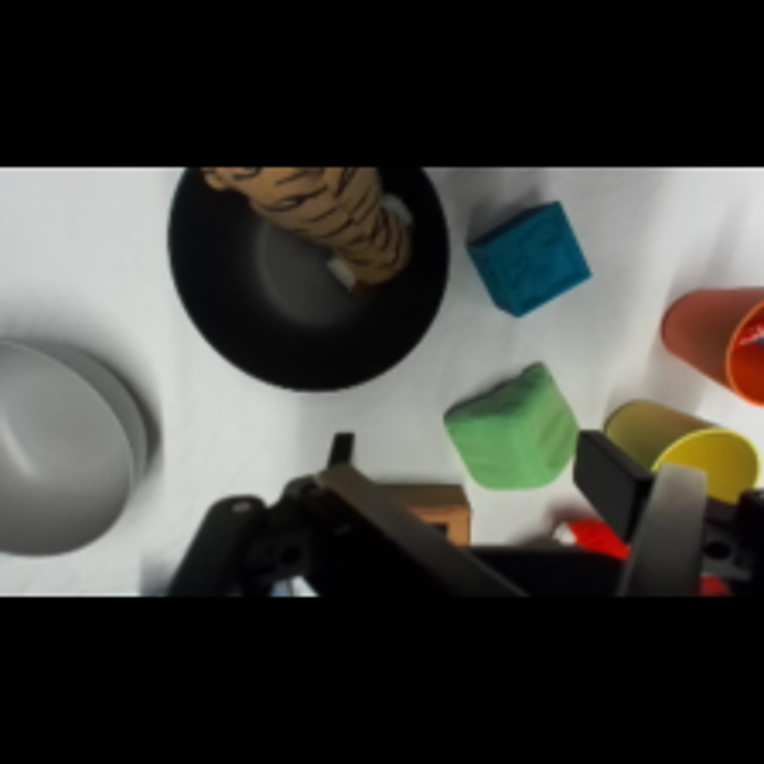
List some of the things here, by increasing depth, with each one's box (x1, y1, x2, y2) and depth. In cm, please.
1. tiger plush toy: [201, 167, 413, 286]; 23.3 cm
2. blue cube: [467, 205, 593, 317]; 27.5 cm
3. orange cup: [662, 286, 764, 406]; 29.2 cm
4. yellow cup: [607, 402, 761, 505]; 30.7 cm
5. green block: [447, 365, 580, 491]; 31.4 cm
6. black bowl: [171, 167, 450, 392]; 32.4 cm
7. brown wooden block: [382, 484, 471, 546]; 34.9 cm
8. gray bowl: [0, 341, 147, 556]; 36.1 cm

